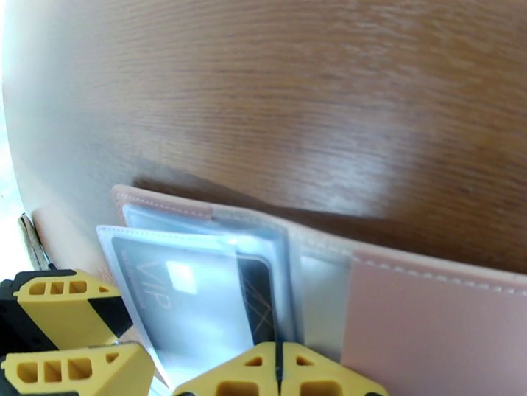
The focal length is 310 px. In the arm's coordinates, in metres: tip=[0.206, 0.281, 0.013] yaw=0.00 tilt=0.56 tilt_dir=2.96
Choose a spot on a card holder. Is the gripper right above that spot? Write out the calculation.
Card holder: pixel (428, 324)
Spot straight below the gripper: (300, 342)
Gap right in the picture ≈ 0.036 m
Gap up in the picture ≈ 0.031 m
Picture right, in the arm's axes = (cos(yaw), sin(yaw)) = (cos(0.00), sin(0.00)) = (1.000, 0.000)
Picture up, in the arm's axes = (-sin(yaw), cos(yaw)) = (0.000, 1.000)
Move = gap right × picture right + gap up × picture up = 0.036 × (1.000, 0.000) + 0.031 × (0.000, 1.000) = (0.036, 0.031) m
New position = tip + move = (0.206, 0.281) + (0.036, 0.031) = (0.242, 0.312) m
Length of the move = √(0.036² + 0.031²) = 0.048 m
Lined up (within 0.02 m)? 0.048 ≥ 0.02, so no
